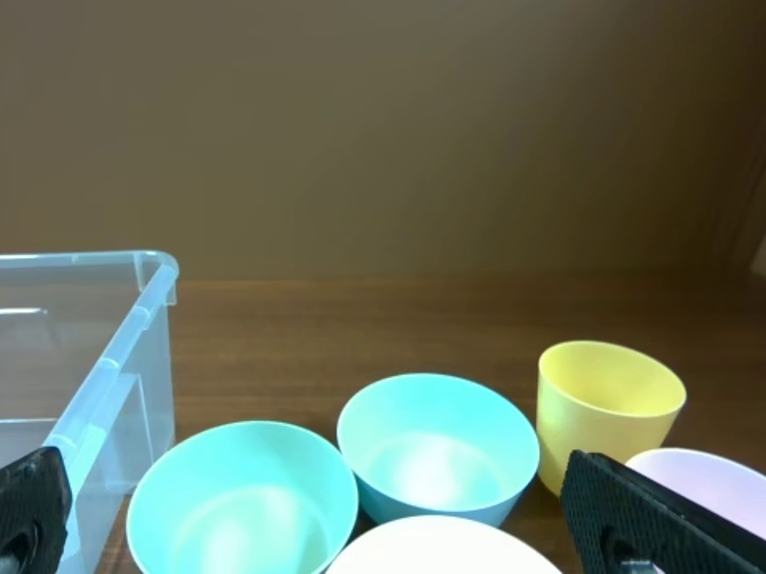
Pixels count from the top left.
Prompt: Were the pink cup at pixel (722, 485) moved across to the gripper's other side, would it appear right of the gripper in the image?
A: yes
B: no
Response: B: no

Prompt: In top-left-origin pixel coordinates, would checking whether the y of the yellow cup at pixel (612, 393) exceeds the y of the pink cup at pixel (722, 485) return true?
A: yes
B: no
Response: B: no

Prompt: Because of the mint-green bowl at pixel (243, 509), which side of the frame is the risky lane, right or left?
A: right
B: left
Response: B: left

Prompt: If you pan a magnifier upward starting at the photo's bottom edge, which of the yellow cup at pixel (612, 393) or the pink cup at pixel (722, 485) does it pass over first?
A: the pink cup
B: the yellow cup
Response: A: the pink cup

